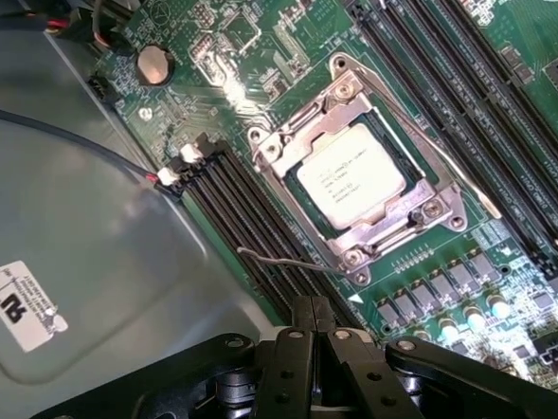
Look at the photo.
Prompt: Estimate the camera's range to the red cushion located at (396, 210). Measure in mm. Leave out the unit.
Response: No red cushion in this image

Prompt: Give me the direct distance from point (68, 375) to the cpu located at (350, 174). Measure in mm. Leave out the unit.
Response: 142

Prompt: Depth estimate for the motherboard located at (291, 16), please. Measure in mm. Leave out the unit.
Response: 182

